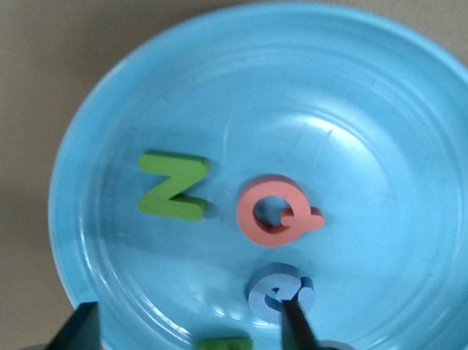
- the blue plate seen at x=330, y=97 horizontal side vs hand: right
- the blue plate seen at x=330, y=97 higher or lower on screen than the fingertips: higher
